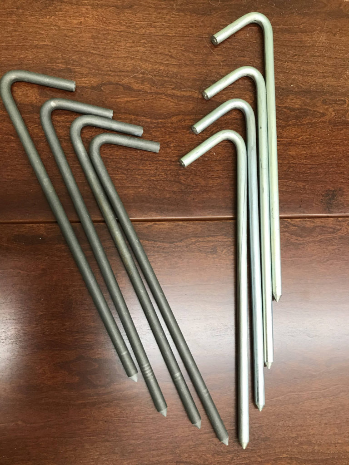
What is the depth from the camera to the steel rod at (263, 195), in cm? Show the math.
Edge pixels: (212, 84), (272, 360)
True size parallel to the image plane: about 28.3 cm
Size in the image = sqrt((272 - 212)^2 + (360 - 84)^2) = 282 px
Focal length: about 380 px
Distance from the camera = focal length * true size / size in the image = 380 * 28.3 / 282 = 38.1 cm
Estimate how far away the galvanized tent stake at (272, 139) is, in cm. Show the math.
Edge pixels: (255, 12), (273, 298)
True size parallel to the image plane: about 29.4 cm
Size in the image = sqrt((273 - 255)^2 + (298 - 12)^2) = 287 px
Distance from the camera = focal length * true size / size in the image = 380 * 29.4 / 287 = 38.9 cm
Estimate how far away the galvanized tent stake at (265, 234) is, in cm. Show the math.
Edge pixels: (212, 84), (272, 360)
True size parallel to the image plane: about 28.2 cm
Size in the image = sqrt((272 - 212)^2 + (360 - 84)^2) = 282 px
Distance from the camera = focal length * true size / size in the image = 380 * 28.2 / 282 = 38.0 cm
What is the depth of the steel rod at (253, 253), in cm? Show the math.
Edge pixels: (198, 121), (263, 403)
True size parallel to the image plane: about 28.5 cm
Size in the image = sqrt((263 - 198)^2 + (403 - 121)^2) = 289 px
Distance from the camera = focal length * true size / size in the image = 380 * 28.5 / 289 = 37.5 cm
